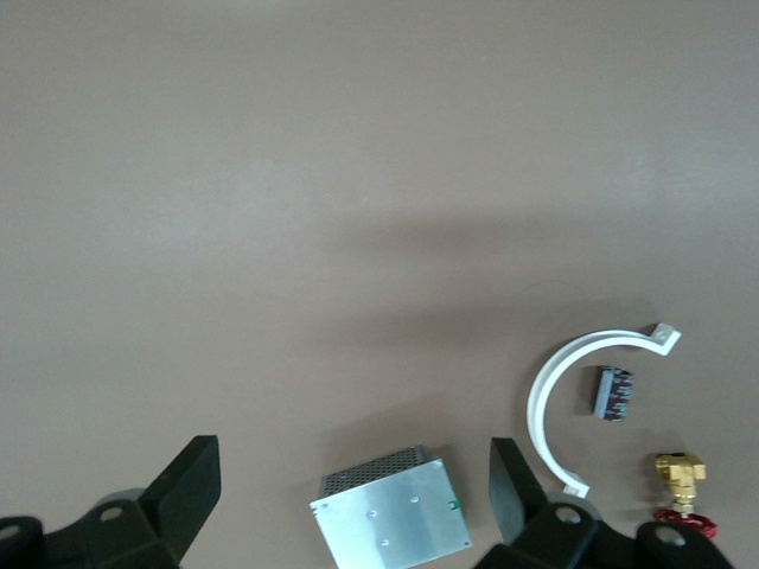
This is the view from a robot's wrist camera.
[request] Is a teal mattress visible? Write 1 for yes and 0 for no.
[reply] 0
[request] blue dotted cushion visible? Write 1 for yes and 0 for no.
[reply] 0
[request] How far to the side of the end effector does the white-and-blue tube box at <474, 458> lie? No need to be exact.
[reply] Not in the image
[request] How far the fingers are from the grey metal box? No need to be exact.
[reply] About 31cm
